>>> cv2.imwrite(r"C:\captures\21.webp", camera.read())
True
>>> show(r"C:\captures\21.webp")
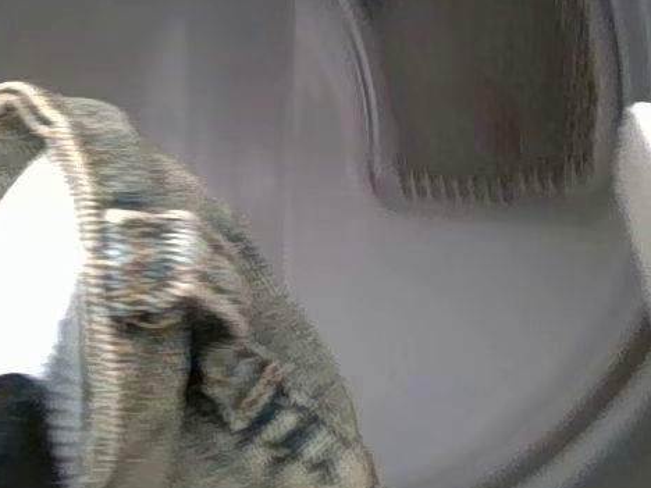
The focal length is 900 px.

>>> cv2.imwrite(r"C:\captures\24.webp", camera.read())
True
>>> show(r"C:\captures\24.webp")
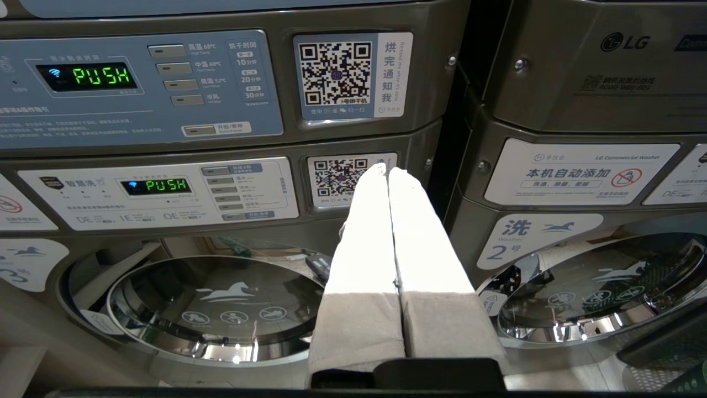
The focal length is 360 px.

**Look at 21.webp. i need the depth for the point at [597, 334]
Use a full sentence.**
The distance from the camera to the point at [597, 334] comes out to 61 cm.

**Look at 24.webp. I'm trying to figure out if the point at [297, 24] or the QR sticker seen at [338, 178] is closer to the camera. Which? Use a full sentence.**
Checking the point at [297, 24] against the QR sticker seen at [338, 178], the one with less depth is the point at [297, 24].

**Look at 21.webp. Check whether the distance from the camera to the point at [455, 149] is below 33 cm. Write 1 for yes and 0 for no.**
0

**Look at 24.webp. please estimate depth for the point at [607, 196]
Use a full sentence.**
The distance from the camera to the point at [607, 196] comes out to 46 cm.

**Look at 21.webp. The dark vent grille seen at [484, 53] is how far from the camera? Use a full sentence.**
The estimated depth of the dark vent grille seen at [484, 53] from the camera is 60 cm.

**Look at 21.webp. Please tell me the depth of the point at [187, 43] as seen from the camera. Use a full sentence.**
The camera is separated from the point at [187, 43] by 62 cm.

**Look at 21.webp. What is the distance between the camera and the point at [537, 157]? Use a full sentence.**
The depth of the point at [537, 157] is 61 cm.

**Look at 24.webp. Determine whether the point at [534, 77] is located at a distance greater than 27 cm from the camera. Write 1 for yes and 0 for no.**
1

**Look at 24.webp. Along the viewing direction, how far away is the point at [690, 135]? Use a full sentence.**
The z-distance from the camera to the point at [690, 135] is 39 cm.

